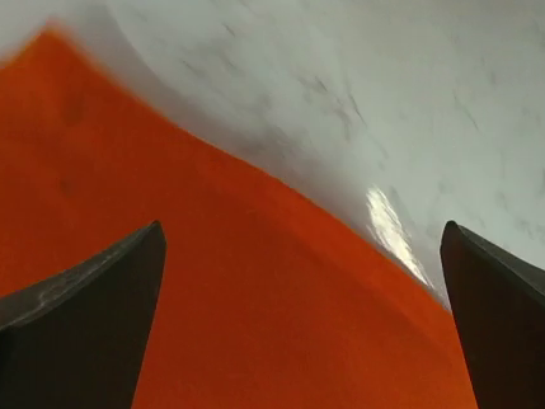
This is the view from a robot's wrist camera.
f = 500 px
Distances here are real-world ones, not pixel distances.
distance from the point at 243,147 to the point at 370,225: 10.3 cm
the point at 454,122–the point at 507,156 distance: 4.4 cm
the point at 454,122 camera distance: 33.1 cm
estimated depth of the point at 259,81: 34.2 cm
